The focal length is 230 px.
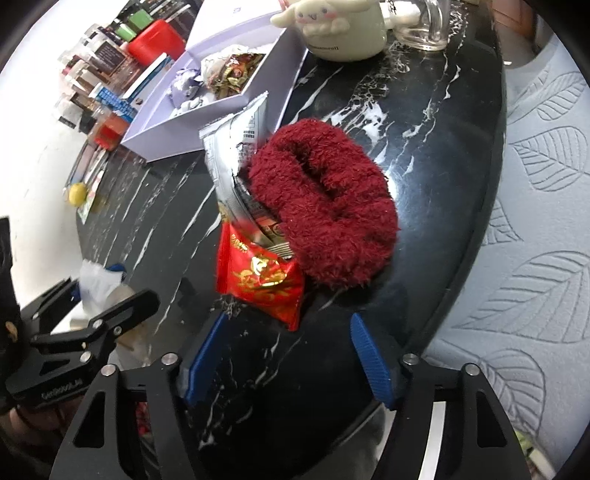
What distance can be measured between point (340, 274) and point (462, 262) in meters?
0.090

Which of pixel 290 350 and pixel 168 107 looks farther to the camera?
pixel 168 107

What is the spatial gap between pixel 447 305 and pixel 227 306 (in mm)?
159

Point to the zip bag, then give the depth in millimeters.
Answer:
(99, 288), 116 millimeters

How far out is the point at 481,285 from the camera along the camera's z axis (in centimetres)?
16.6

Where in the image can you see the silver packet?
(236, 163)

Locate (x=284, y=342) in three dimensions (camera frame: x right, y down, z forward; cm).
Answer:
(-0.4, 6.1, 14.7)

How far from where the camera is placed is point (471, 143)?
123mm

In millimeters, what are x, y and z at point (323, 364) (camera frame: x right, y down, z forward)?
(22, 74, 135)

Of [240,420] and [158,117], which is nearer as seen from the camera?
[240,420]

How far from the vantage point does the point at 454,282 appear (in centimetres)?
11.8

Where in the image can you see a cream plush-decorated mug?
[339, 29]

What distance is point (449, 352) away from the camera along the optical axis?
6.75 inches

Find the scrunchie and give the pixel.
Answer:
(324, 206)

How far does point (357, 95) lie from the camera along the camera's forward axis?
0.551 feet

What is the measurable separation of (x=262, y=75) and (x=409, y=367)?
8.54 inches

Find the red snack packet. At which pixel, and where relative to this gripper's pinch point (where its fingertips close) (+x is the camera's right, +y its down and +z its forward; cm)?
(261,276), offset (-1.7, -2.3, -0.1)

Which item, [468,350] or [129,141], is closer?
[468,350]

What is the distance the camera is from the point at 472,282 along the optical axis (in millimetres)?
181

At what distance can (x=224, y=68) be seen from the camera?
0.533 ft

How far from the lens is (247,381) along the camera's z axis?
150mm

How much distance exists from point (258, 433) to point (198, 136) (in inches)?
10.95

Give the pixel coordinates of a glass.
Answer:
(423, 26)
